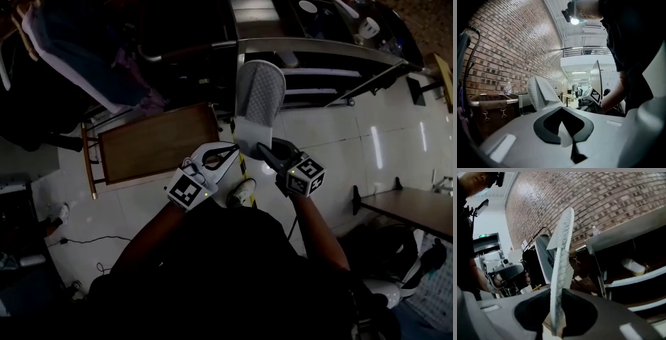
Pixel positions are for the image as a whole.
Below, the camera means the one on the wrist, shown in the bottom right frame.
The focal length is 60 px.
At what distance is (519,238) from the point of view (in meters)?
1.782

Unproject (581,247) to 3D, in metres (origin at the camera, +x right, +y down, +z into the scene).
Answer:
(0.118, -0.052, 0.357)

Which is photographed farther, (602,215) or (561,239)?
(602,215)

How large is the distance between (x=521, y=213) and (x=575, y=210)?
1.583 m

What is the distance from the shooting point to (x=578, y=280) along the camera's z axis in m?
0.399

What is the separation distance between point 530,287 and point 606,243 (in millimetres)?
2181

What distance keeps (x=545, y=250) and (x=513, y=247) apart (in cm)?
262.8

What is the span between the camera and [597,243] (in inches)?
11.28

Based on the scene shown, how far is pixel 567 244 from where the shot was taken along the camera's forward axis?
4.15 inches

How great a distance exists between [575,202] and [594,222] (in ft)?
1.220

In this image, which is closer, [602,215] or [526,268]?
[526,268]

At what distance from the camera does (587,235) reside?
72.0cm

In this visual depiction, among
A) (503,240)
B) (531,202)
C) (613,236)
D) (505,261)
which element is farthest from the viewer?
(503,240)

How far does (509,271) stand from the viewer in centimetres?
12.0

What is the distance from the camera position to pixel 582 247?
13.81 inches

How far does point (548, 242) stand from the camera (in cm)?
79.6

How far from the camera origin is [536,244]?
2.039 feet

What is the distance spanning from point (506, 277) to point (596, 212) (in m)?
0.902

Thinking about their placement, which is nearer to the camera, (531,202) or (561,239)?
(561,239)

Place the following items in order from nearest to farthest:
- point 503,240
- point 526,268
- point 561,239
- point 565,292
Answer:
point 565,292, point 561,239, point 526,268, point 503,240

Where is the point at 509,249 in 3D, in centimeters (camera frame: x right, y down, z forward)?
(-232.6, -30.3, 223.6)

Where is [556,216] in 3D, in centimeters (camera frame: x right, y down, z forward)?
(-7.6, -61.6, 87.6)

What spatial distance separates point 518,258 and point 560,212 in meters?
1.817
